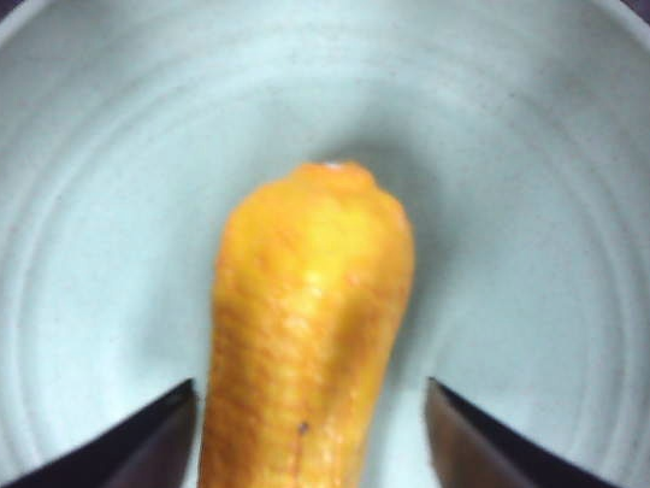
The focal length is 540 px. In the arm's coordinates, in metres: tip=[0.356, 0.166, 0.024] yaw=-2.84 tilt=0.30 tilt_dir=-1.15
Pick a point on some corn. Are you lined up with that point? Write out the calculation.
Corn: at (309, 375)
Where the gripper would land: (311, 392)
Error right in the image ≈ 0.000 m
Error up in the image ≈ 0.011 m
Image right, in the arm's axes = (cos(yaw), sin(yaw)) = (cos(-2.84), sin(-2.84)) = (-0.955, -0.297)
Image up, in the arm's axes = (-sin(yaw), cos(yaw)) = (0.297, -0.955)
Move = error right × image right + error up × image up = 0.000 × (-0.955, -0.297) + 0.011 × (0.297, -0.955) = (0.003, -0.011) m
Target = tip + move = (0.356, 0.166) + (0.003, -0.011) = (0.359, 0.155) m
Length of the move = √(0.003² + (-0.011)²) = 0.011 m
Lined up (within 0.02 m)? 0.011 < 0.02, so yes
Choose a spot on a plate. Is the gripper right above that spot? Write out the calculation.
Plate: at (37, 241)
Where the gripper would land: (311, 392)
Error right in the image ≈ -0.069 m
Error up in the image ≈ 0.036 m
Image right, in the arm's axes = (cos(yaw), sin(yaw)) = (cos(-2.84), sin(-2.84)) = (-0.955, -0.297)
Image up, in the arm's axes = (-sin(yaw), cos(yaw)) = (0.297, -0.955)
Move = error right × image right + error up × image up = -0.069 × (-0.955, -0.297) + 0.036 × (0.297, -0.955) = (0.077, -0.014) m
Target = tip + move = (0.356, 0.166) + (0.077, -0.014) = (0.433, 0.152) m
Length of the move = √(0.077² + (-0.014)²) = 0.078 m
Lined up (within 0.02 m)? 0.078 ≥ 0.02, so no
